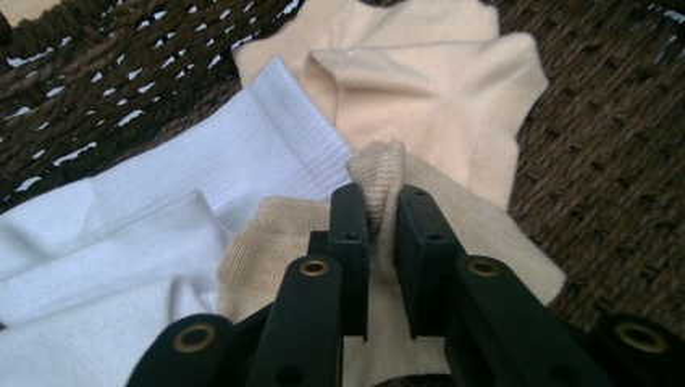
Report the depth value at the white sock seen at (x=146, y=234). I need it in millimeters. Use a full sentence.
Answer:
The camera is separated from the white sock seen at (x=146, y=234) by 123 millimeters.
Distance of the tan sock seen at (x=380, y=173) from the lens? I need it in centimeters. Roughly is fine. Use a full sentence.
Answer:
Relative to the camera, the tan sock seen at (x=380, y=173) sits at a depth of 10 centimeters.
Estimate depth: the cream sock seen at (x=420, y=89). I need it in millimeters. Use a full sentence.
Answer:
Measured from the camera, the cream sock seen at (x=420, y=89) is 142 millimeters away.
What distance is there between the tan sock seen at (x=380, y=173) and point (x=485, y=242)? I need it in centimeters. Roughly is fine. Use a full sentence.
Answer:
A straight line from the tan sock seen at (x=380, y=173) to point (x=485, y=242) would be 4 centimeters long.
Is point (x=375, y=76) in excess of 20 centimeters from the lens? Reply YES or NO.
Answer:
NO
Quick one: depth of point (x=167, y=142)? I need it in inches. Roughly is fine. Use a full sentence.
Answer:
The estimated depth of point (x=167, y=142) from the camera is 6 inches.
